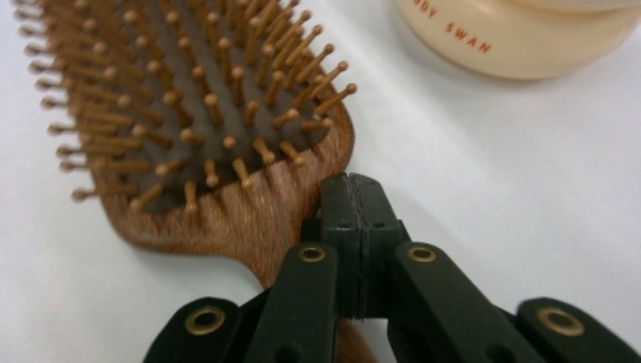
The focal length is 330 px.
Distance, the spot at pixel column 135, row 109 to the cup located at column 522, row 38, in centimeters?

Estimated: 12.8 cm.

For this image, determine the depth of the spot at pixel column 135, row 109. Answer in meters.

Roughly 0.091 m from the viewpoint.

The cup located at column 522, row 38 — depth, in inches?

4.5 in.

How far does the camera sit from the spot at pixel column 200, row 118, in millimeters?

The camera is 96 mm from the spot at pixel column 200, row 118.

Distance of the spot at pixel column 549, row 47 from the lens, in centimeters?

11.6 cm.

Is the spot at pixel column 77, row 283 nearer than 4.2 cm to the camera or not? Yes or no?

no

